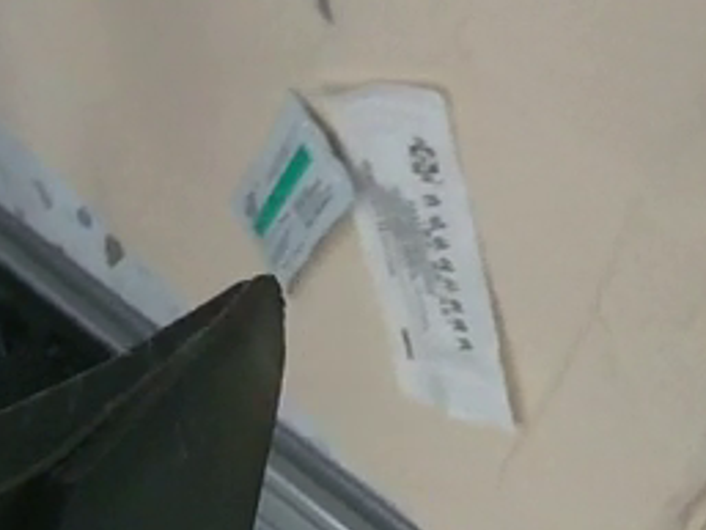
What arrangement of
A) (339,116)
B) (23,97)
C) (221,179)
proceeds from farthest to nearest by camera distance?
(23,97)
(221,179)
(339,116)

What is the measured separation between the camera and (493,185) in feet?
1.099

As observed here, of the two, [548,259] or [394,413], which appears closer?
[548,259]

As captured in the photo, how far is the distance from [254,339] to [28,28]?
17.00 inches

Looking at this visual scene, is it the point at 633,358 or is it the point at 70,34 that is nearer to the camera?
the point at 633,358

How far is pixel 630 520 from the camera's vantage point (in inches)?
14.09

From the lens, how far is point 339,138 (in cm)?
38.4

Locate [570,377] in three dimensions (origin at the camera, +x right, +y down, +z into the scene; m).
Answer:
(0.070, 0.036, 0.349)

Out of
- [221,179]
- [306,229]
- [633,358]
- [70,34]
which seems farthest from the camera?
[70,34]

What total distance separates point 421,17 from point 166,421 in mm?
238

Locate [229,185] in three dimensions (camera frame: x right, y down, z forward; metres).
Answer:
(-0.049, -0.033, 0.454)

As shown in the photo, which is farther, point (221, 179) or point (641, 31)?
point (221, 179)

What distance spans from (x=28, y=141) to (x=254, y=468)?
1.577 feet

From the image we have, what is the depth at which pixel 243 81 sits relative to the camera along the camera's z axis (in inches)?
16.30

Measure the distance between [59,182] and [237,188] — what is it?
0.174 m

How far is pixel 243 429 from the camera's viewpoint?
13.5cm

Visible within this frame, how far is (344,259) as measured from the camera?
0.416m

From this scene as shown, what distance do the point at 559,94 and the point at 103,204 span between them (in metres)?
0.314

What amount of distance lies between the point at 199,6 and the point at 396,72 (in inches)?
4.15

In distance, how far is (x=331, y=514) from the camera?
52.8 centimetres

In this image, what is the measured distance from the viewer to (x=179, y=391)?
112 millimetres

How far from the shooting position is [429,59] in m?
0.331

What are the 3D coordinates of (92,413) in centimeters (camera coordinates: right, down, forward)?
(-2.2, 1.3, 10.1)
